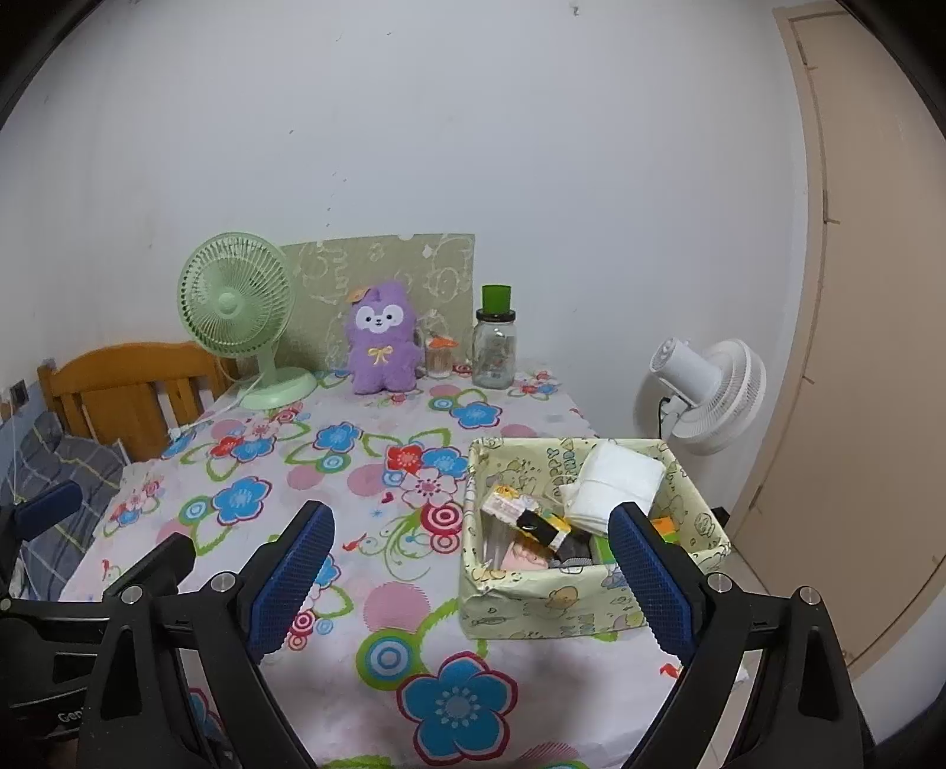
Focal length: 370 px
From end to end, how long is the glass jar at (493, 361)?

140 millimeters

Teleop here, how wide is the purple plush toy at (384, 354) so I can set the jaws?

126 millimeters

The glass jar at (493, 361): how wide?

77 millimeters

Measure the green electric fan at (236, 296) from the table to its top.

304 millimeters

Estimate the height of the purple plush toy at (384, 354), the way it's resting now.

165 millimeters

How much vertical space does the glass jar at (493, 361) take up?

131 millimeters

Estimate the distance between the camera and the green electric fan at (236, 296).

469 millimeters

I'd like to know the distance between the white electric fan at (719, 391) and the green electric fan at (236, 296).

947 millimeters

